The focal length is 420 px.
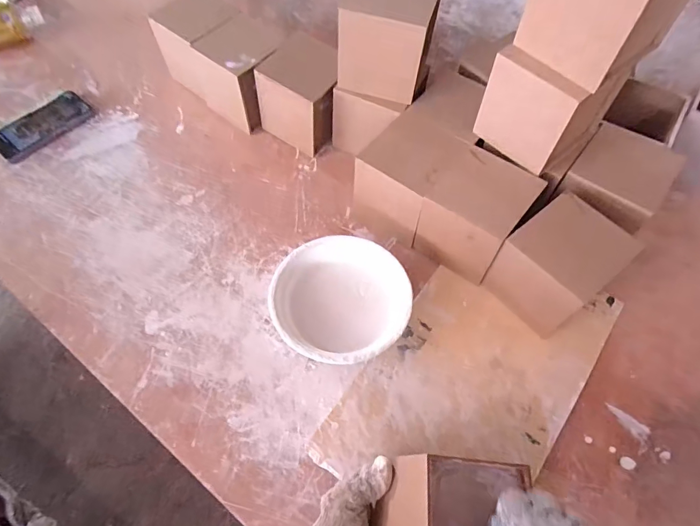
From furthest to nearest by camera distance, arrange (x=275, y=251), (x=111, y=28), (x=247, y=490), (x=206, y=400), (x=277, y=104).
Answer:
(x=111, y=28), (x=277, y=104), (x=275, y=251), (x=206, y=400), (x=247, y=490)

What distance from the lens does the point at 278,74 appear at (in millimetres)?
646

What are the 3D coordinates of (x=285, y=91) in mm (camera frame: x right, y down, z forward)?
(-98, -253, 653)

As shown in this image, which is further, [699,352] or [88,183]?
[88,183]

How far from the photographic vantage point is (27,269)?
22.78 inches

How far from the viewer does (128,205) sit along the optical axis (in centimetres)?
65.1

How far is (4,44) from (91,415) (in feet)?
3.009

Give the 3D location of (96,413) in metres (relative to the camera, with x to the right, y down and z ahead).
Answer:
(-0.730, 0.435, 1.159)

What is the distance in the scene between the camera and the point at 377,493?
0.376 metres

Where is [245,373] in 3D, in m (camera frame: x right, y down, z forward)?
(-0.132, 0.141, 0.517)

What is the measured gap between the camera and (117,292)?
22.46 inches

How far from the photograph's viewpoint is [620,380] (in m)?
0.522

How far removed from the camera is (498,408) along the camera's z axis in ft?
1.637

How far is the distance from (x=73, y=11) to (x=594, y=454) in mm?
1172

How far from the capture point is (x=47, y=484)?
1076mm

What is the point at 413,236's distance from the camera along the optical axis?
602mm

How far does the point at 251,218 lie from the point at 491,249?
346mm

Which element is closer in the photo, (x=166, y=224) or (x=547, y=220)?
(x=547, y=220)

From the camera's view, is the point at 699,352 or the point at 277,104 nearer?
the point at 699,352

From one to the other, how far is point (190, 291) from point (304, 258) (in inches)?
6.71

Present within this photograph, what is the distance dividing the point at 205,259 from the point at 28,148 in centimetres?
38.2

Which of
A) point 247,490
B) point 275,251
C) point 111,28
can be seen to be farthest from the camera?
point 111,28

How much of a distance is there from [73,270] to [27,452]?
3.081 ft
